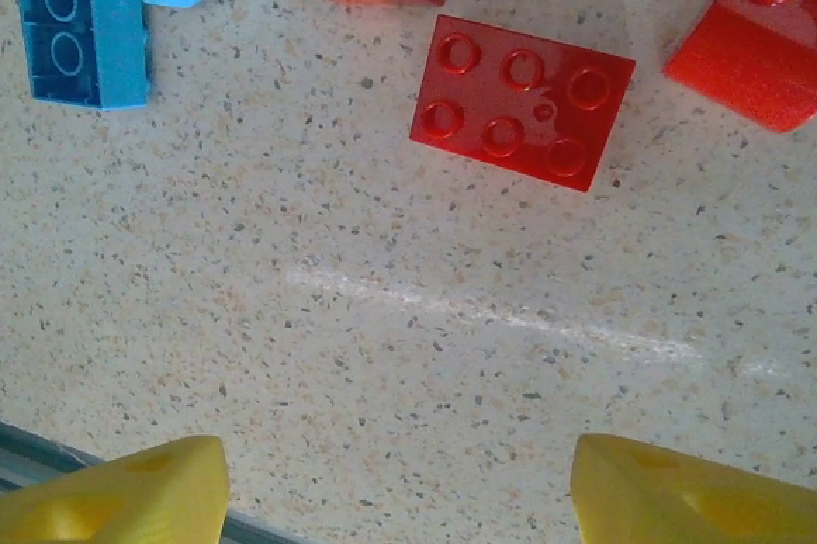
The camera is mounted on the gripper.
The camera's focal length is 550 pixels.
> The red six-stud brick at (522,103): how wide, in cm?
3.1 cm
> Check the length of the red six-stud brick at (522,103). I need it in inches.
1.9 in
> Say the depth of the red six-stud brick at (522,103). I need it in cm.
13.1 cm
